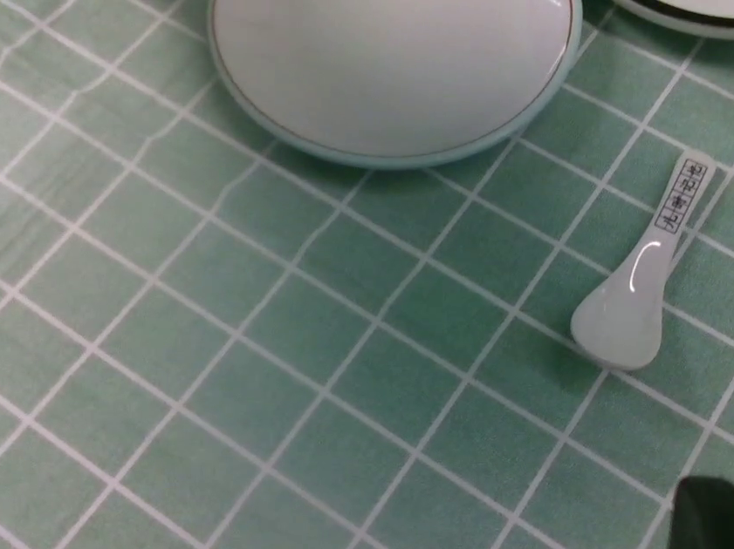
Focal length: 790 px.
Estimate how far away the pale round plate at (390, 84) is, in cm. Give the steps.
True size ~ 16.0 cm
Edges: (225, 84), (561, 84)
Size in pixels = 561 - 225 = 336 px
Distance from the camera = focal length * true size / size in pixels = 790 * 16.0 / 336 = 37.6 cm
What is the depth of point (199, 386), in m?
0.342
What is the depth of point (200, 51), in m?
0.408
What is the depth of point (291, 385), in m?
0.343
